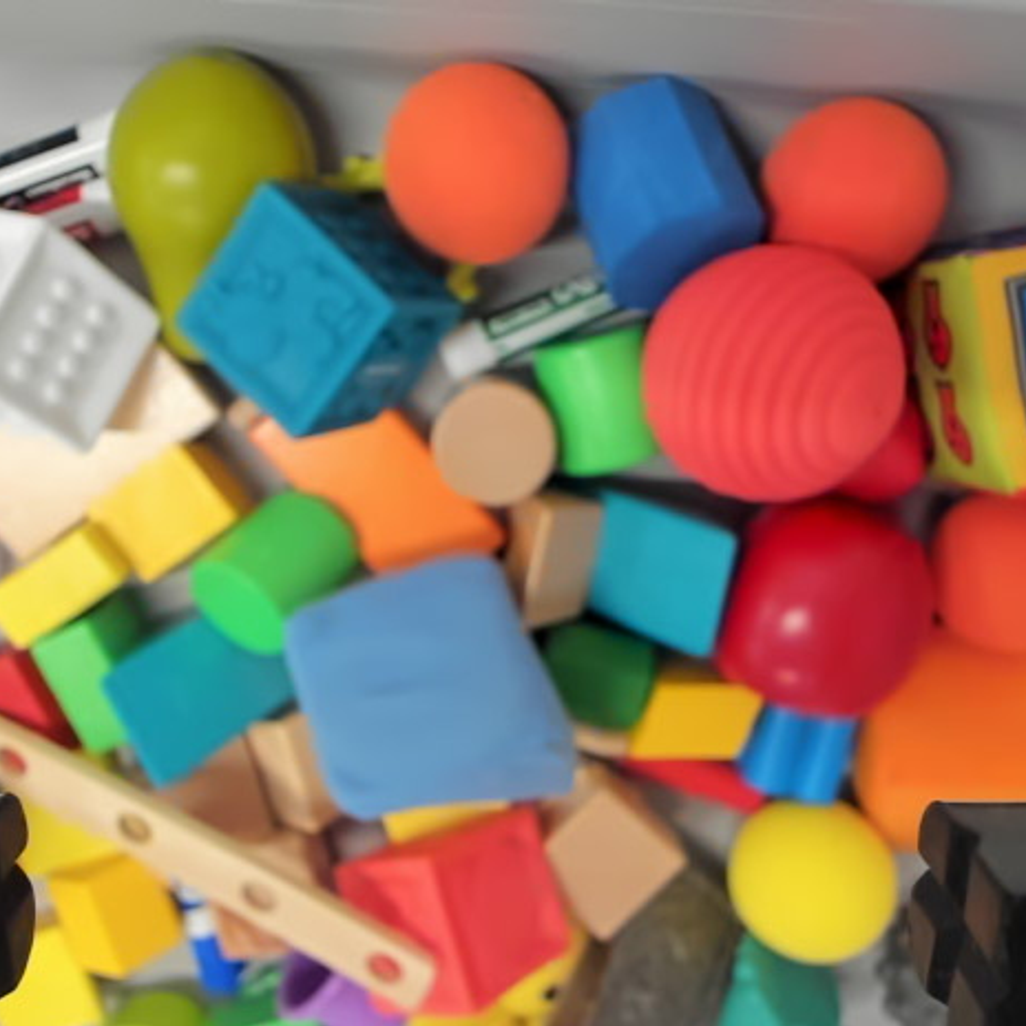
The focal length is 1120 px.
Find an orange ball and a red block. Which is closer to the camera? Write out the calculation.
Orange ball: at (478, 142), depth ≈ 33.5 cm
Red block: at (469, 890), depth ≈ 38.7 cm
Depths: 33.5 < 38.7
Closer: orange ball
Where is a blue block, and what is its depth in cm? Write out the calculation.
Location: (430, 702)
Opposite edges: (388, 575), (464, 801)
Size in pixels = sqrt((464 - 388)^2 + (801 - 575)^2) = 238 px
True size ≈ 7.7 cm
Distance = focal length * true size / size in pixels = 1120 * 7.7 / 238 = 36.2 cm
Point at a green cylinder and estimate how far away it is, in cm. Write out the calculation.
Location: (288, 553)
Opposite edges: (219, 626), (331, 507)
Size in pixels = sqrt((331 - 219)^2 + (626 - 507)^2) = 163 px
True size ≈ 5.8 cm
Distance = focal length * true size / size in pixels = 1120 * 5.8 / 163 = 39.9 cm
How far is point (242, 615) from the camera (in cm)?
39.0
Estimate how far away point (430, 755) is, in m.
0.342
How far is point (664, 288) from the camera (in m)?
0.373
